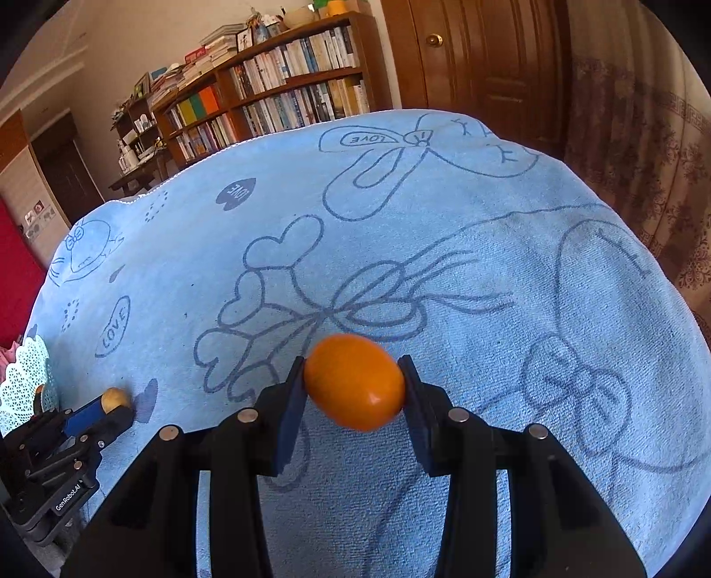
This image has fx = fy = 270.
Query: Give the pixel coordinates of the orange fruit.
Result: 354,381
